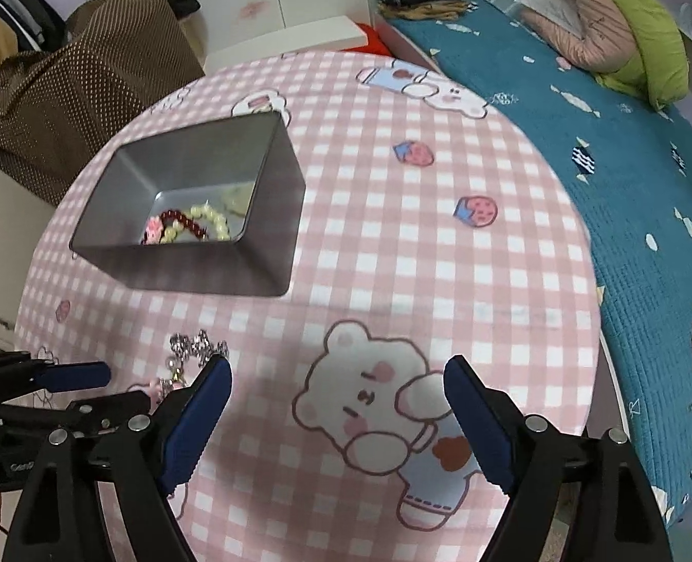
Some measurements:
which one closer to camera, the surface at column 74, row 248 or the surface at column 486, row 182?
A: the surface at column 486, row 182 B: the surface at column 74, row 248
B: the surface at column 74, row 248
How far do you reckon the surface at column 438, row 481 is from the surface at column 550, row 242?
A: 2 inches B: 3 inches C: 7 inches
C: 7 inches
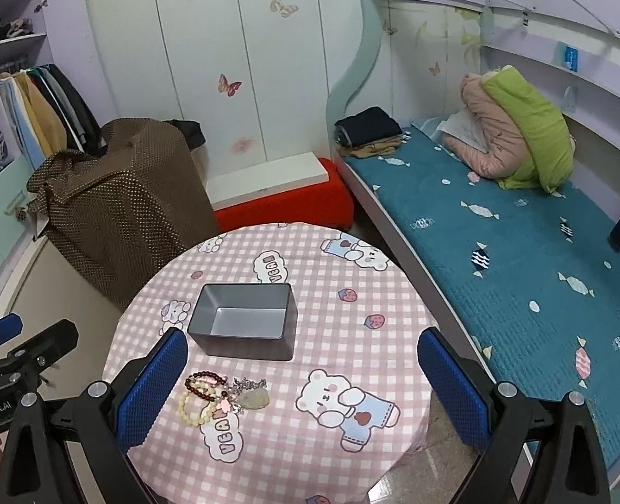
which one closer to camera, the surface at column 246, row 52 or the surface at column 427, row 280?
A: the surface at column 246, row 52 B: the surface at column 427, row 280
B: the surface at column 427, row 280
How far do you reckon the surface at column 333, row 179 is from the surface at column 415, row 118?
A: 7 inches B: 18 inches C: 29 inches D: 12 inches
C: 29 inches
